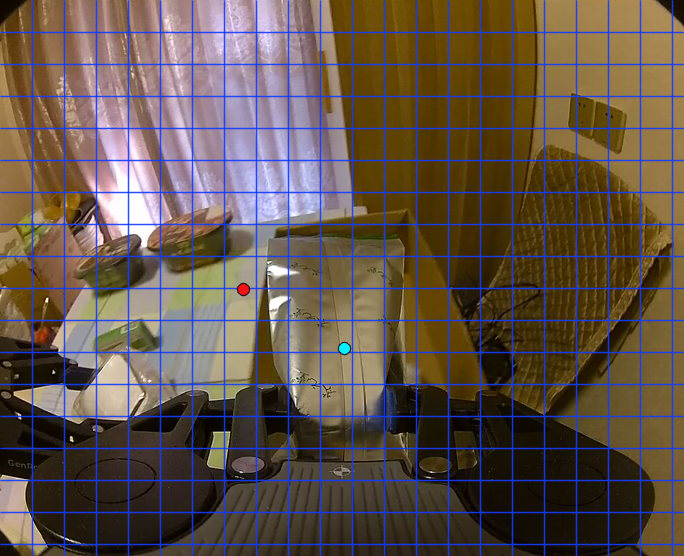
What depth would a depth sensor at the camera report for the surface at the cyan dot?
10.6 cm
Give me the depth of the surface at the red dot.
59.5 cm
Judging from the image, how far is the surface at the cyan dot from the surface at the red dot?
52.7 cm
